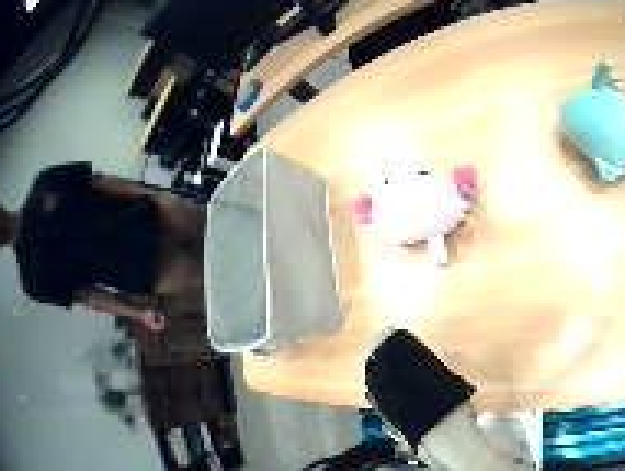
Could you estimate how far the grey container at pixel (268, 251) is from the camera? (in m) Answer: About 0.370 m.
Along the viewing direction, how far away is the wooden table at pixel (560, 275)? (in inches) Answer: About 8.0 in.
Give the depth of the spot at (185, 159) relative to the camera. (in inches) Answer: About 106.7 in.
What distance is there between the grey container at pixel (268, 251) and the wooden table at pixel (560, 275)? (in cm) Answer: About 40.2 cm.
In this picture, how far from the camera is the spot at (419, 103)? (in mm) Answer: About 423 mm.
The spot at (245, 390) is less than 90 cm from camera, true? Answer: No.
